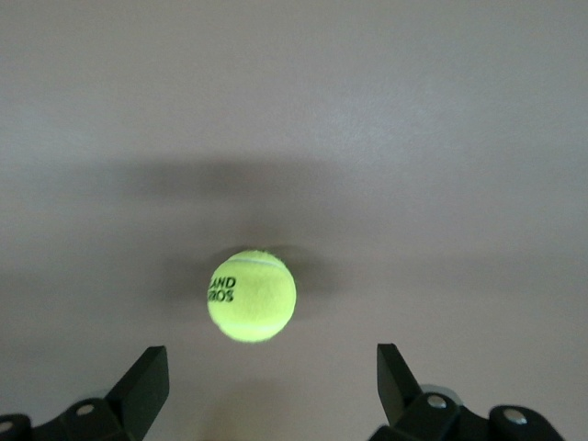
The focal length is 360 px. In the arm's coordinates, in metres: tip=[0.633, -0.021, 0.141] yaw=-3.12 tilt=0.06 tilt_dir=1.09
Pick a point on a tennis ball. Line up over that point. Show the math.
Tennis ball: pixel (252, 289)
Spot straight below the gripper: (284, 278)
Offset right in the image ≈ -0.022 m
Offset up in the image ≈ -0.004 m
Image right, in the arm's axes = (cos(yaw), sin(yaw)) = (cos(-3.12), sin(-3.12)) = (-1.000, -0.022)
Image up, in the arm's axes = (-sin(yaw), cos(yaw)) = (0.022, -1.000)
Move = offset right * image right + offset up * image up = -0.022 * (-1.000, -0.022) + (-0.004) * (0.022, -1.000) = (0.022, 0.004) m
New position = tip + move = (0.633, -0.021) + (0.022, 0.004) = (0.655, -0.017) m
Length of the move = sqrt(0.022^2 + 0.004^2) = 0.022 m
Lined up before the move (within 0.02 m)? 0.022 >= 0.02, so no
